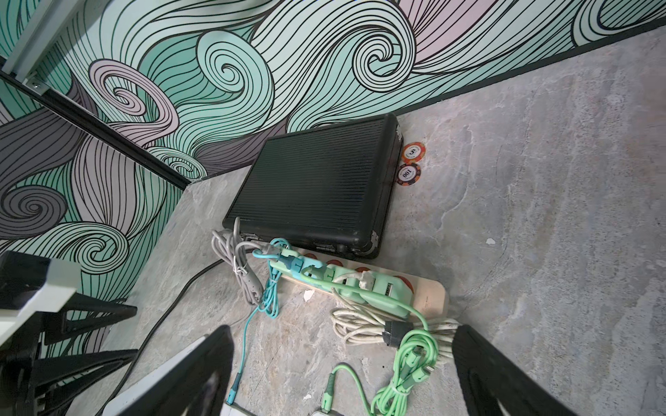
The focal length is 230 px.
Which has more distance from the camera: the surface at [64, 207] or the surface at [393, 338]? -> surface at [64, 207]
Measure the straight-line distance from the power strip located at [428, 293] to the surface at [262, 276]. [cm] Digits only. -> 27.5
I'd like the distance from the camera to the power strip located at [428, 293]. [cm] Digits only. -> 24.7
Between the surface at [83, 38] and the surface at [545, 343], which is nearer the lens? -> surface at [545, 343]
